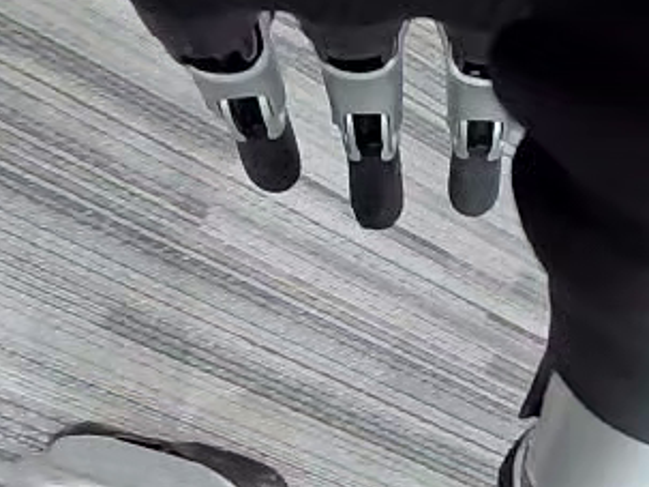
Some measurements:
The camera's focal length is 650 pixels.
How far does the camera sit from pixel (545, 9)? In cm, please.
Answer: 5.8 centimeters
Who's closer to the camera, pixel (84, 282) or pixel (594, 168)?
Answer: pixel (594, 168)
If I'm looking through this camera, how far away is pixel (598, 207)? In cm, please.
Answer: 6.2 centimeters
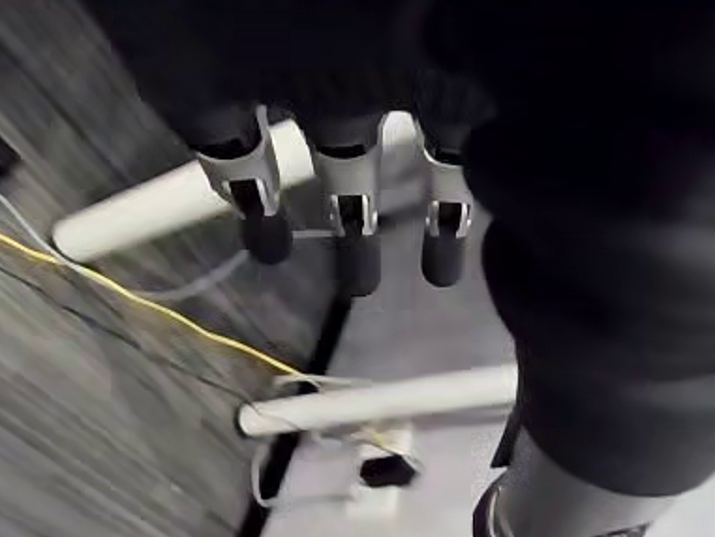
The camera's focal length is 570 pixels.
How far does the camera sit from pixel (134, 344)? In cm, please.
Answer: 84.0 centimeters
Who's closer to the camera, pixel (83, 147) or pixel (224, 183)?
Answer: pixel (224, 183)
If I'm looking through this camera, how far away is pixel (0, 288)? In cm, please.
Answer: 72.7 centimeters
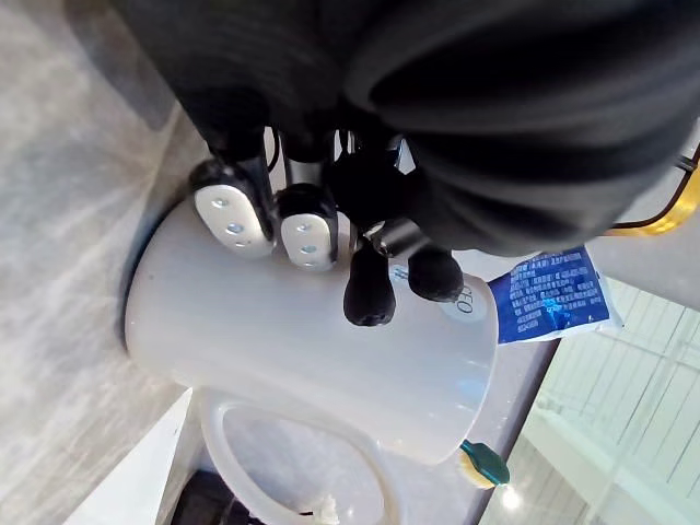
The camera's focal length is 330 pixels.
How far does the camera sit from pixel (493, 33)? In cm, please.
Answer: 4.1 centimeters
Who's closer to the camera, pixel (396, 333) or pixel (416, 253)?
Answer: pixel (416, 253)
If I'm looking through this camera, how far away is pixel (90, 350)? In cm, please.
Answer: 10.5 centimeters
